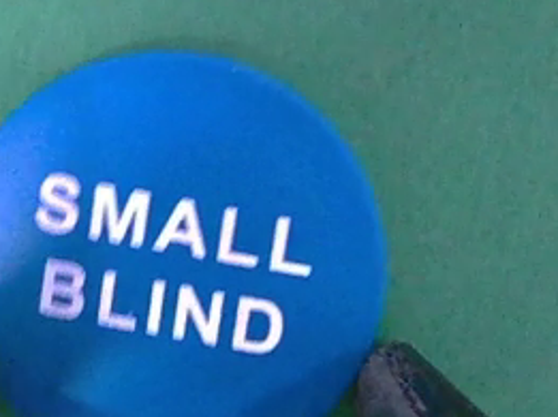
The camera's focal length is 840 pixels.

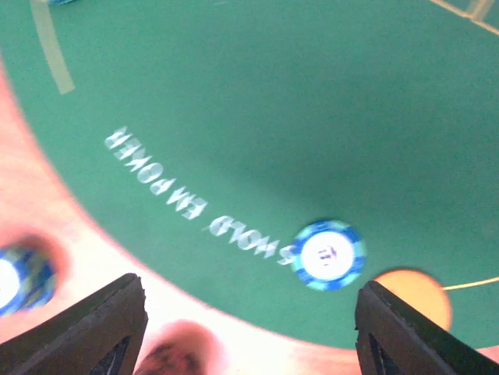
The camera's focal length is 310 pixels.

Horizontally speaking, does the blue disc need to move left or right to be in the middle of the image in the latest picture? left
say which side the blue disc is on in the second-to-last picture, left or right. left
